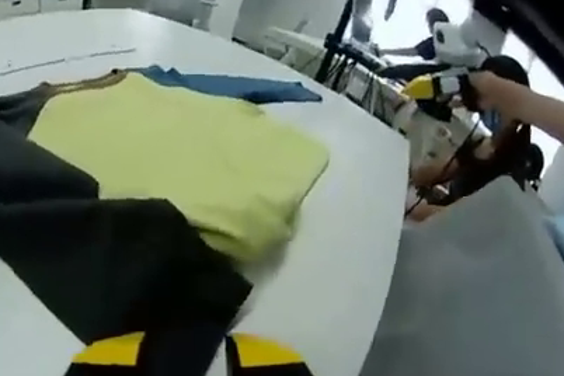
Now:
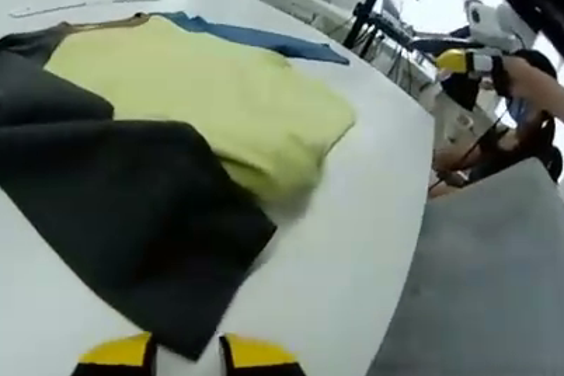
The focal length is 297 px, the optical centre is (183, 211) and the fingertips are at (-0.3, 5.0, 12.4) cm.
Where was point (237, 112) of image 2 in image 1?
[211, 175]
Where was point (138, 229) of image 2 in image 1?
[127, 297]
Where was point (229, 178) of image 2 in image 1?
[206, 246]
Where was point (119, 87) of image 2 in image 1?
[101, 158]
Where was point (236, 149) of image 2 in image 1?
[209, 219]
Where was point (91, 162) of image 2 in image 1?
[80, 239]
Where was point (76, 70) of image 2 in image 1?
[59, 140]
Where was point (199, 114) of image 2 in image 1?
[176, 184]
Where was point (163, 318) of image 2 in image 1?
[152, 372]
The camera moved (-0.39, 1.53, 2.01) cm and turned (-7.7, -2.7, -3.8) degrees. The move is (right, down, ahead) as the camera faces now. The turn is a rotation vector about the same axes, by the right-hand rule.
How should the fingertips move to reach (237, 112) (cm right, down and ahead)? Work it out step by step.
Match in image 1: (211, 175)
Lens distortion: too large to triangulate
Depth by eye ≈ 23.0 cm
Right of the camera ≈ 4.4 cm
Down from the camera ≈ -8.1 cm
From the fingertips = (right, down, depth) - fingertips = (4.4, -8.1, 23.0) - (-0.3, 5.0, 12.4) = (4.7, -13.1, 10.6) cm
Between the fingers? no
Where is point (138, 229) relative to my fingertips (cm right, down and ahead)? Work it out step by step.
Match in image 1: (127, 297)
Lens distortion: too large to triangulate
Depth by eye ≈ 14.3 cm
Right of the camera = (x - centre x) · depth / focal length = (138 - 183) · 14.3 / 297 = -2.2 cm
Down from the camera = (y - centre y) · depth / focal length = (229 - 211) · 14.3 / 297 = 0.9 cm
From the fingertips = (right, down, depth) - fingertips = (-2.2, 0.9, 14.3) - (-0.3, 5.0, 12.4) = (-1.9, -4.1, 1.9) cm
Between the fingers? no
